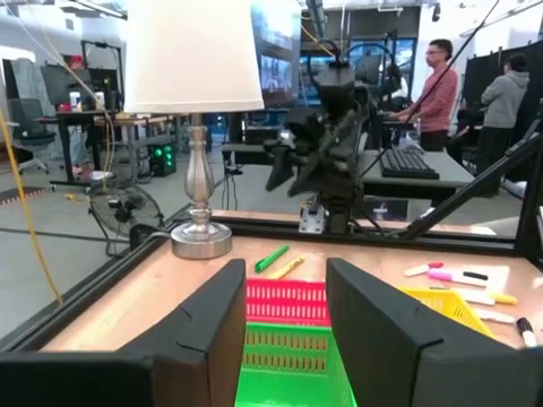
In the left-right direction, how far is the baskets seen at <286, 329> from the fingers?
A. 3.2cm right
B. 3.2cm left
A. 3.2cm right
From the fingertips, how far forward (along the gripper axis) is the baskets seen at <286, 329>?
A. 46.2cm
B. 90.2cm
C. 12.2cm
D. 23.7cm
D. 23.7cm
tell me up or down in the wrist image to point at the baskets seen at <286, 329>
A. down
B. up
A. down
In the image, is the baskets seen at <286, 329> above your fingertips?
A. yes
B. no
B. no
